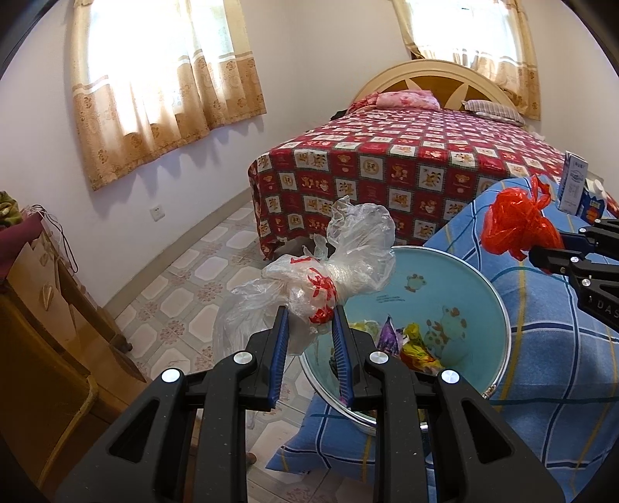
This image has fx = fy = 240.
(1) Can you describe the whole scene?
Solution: A bedroom with patterned floor tiles and curtained windows has a bed with a patterned cover at the back. In front, a gripper holds a crumpled clear plastic bag over a round tub with colourful wrappers inside, next to a checked cloth. A second gripper on the right holds up a red plastic bag.
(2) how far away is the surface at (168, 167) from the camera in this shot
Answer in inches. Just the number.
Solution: 50.8
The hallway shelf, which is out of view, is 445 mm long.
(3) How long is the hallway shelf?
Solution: The hallway shelf is 445 mm long.
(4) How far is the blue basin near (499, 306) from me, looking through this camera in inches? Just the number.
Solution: 7.3
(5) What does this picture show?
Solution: It shows a gripper holding a clear plastic bag in a bedroom, with another gripper holding a red plastic bag at the right.
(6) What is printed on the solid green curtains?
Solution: The curtains are beige, not green.
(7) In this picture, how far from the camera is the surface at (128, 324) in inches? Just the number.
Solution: 41.2
